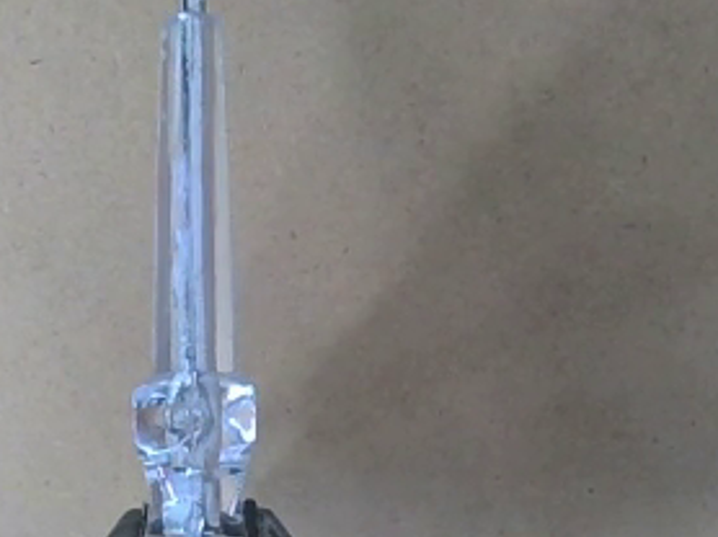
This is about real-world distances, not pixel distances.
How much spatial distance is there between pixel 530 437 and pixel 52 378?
0.080 m

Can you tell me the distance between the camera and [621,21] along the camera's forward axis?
13.2 centimetres

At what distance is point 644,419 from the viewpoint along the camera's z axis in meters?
0.148

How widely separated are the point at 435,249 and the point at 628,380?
0.033 meters

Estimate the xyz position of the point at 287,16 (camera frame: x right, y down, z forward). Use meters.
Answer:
(-0.010, -0.033, 0.141)

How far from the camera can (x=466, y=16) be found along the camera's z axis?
0.136m

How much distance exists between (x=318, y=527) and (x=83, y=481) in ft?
0.143

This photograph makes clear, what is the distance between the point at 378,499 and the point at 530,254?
4.7cm

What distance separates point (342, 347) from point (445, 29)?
4.8 cm

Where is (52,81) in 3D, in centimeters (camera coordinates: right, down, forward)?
(-4.6, -2.8, 15.1)

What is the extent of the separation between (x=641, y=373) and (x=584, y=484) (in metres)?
0.020

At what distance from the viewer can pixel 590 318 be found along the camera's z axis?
14.5 cm

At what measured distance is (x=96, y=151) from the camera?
0.153 metres

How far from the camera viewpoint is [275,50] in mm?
142

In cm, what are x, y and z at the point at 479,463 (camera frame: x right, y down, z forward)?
(1.8, 3.0, 15.6)

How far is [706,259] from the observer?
13.9 cm

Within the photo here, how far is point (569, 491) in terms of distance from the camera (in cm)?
15.4

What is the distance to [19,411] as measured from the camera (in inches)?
6.82
